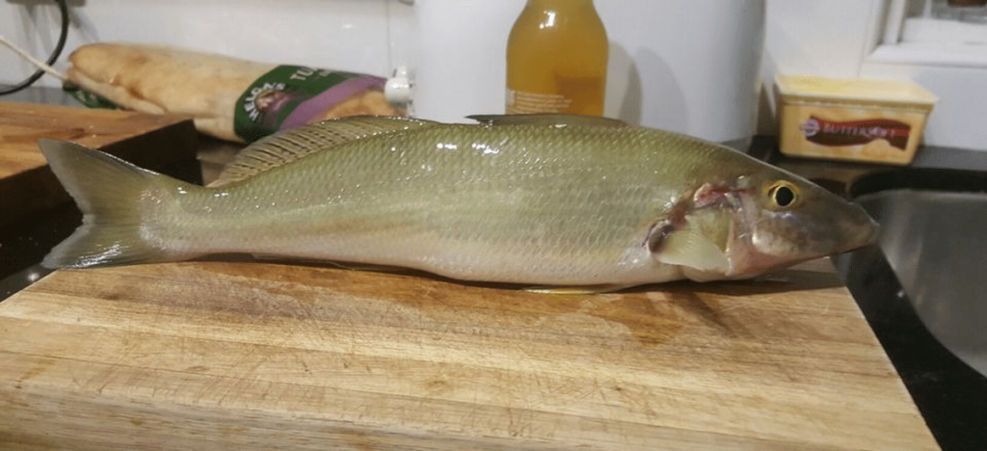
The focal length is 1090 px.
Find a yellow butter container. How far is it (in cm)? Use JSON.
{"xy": [852, 119], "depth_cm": 85.0}
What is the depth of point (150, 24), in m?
1.05
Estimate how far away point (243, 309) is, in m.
0.62
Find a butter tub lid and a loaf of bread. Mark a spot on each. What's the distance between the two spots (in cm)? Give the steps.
Butter tub lid: pixel (854, 91), depth: about 86.6 cm
Loaf of bread: pixel (197, 85), depth: about 95.3 cm
Offset in the image plane: about 54.7 cm
Depth offset = 95.3 - 86.6 = 8.7 cm
Distance = sqrt(offset in the image plane^2 + depth offset^2) = sqrt(54.7^2 + 8.7^2) = 55.4 cm
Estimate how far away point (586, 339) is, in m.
0.60
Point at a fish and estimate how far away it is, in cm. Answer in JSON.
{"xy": [470, 203], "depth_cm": 64.2}
